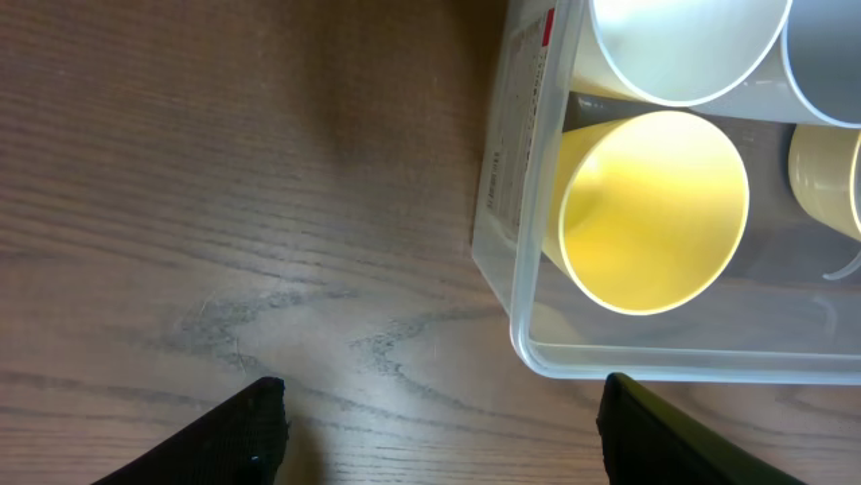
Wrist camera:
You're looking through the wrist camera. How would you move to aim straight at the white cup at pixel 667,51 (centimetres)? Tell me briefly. Needs 8.4 centimeters right and 6.5 centimeters up to point at the white cup at pixel 667,51.
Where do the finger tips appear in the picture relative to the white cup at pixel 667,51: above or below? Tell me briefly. The finger tips appear below the white cup at pixel 667,51 in the picture.
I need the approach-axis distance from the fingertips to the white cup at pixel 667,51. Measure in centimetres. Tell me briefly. That'd be 9.8 centimeters.
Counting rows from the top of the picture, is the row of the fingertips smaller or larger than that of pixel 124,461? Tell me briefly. The row number is smaller for the fingertips.
